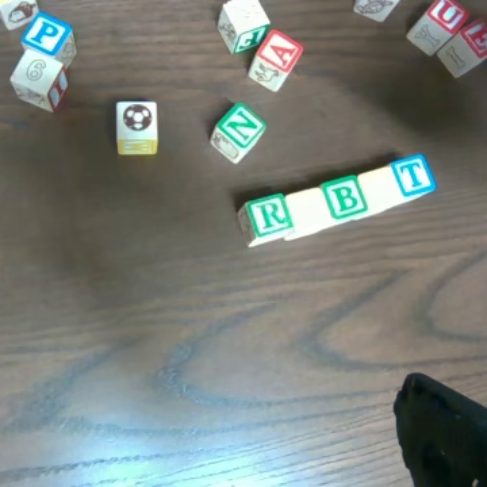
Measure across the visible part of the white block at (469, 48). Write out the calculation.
Physical size ≈ 3.1 cm
Edge pixels: (458, 33), (480, 63)
Size in pixels = √((480 - 458)² + (63 - 33)²) = 37 px
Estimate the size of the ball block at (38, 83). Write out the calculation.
Physical size ≈ 3.7 cm
Edge pixels: (29, 102), (51, 58)
Size in pixels = √((51 - 29)² + (102 - 58)²) = 49 px
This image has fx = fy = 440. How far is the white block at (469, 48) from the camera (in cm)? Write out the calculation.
Depth = focal length × physical size / size in pixels = 440 × 3.1 / 37 = 36.9 cm
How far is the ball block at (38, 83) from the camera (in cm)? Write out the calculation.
Depth = focal length × physical size / size in pixels = 440 × 3.7 / 49 = 33.2 cm
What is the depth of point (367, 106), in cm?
38.0
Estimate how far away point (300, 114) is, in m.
0.37
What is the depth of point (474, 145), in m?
0.38
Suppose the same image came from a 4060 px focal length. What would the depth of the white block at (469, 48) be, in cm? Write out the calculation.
Depth = focal length × physical size / size in pixels = 4060 × 3.1 / 37 = 340.2 cm
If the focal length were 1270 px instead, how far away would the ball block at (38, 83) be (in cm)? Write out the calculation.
Depth = focal length × physical size / size in pixels = 1270 × 3.7 / 49 = 95.9 cm
